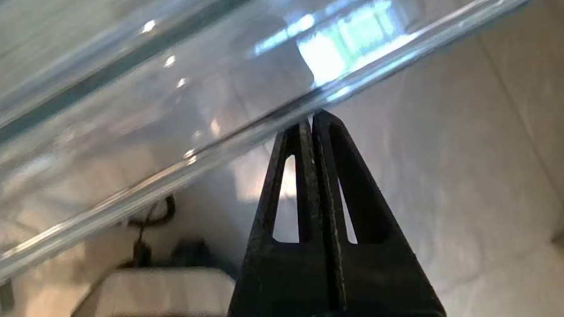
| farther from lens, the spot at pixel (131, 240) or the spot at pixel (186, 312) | the spot at pixel (131, 240) |
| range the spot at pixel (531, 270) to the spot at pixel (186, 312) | 83cm |
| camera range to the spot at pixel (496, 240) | 100cm |
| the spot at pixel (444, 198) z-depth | 99cm |
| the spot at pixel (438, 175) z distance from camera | 99cm |
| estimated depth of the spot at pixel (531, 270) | 100cm |
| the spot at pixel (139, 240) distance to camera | 108cm |
